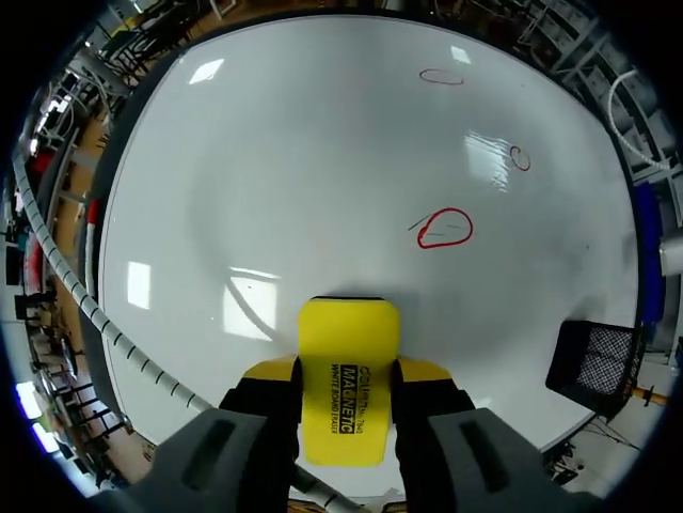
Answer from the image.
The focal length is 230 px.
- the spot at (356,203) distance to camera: 0.15 metres
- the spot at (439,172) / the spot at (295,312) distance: 0.14 metres
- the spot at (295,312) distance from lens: 0.14 metres
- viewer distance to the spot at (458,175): 0.15 metres
